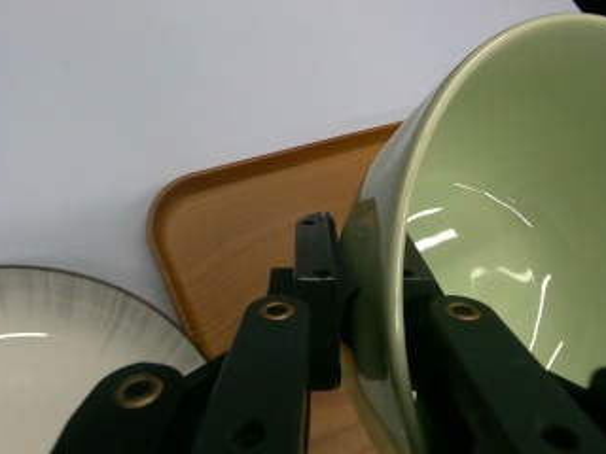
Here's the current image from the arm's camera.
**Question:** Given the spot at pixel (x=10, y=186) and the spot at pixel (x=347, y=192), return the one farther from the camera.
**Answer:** The spot at pixel (x=347, y=192)

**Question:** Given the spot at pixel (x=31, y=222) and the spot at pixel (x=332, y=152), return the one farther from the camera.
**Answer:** The spot at pixel (x=332, y=152)

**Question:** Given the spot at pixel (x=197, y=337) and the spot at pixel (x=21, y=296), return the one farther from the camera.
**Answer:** The spot at pixel (x=197, y=337)

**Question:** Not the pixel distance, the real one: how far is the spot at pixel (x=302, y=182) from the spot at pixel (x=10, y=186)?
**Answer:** About 15.4 cm

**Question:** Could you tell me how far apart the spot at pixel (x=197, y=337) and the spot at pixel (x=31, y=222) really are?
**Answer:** About 9.7 cm

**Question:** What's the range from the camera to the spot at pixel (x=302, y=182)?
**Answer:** About 25.6 cm

